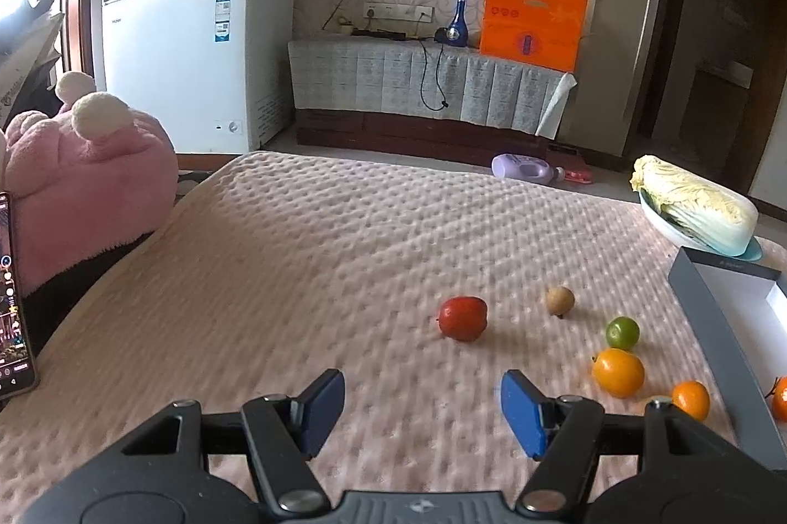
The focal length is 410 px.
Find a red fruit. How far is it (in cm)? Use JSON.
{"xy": [462, 315], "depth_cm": 28.4}
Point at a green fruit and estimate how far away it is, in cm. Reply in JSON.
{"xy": [622, 333], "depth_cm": 29.4}
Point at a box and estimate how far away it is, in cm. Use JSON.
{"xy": [533, 20], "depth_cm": 136.6}
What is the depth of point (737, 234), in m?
0.416
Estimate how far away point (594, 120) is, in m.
1.942
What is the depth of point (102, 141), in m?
0.264
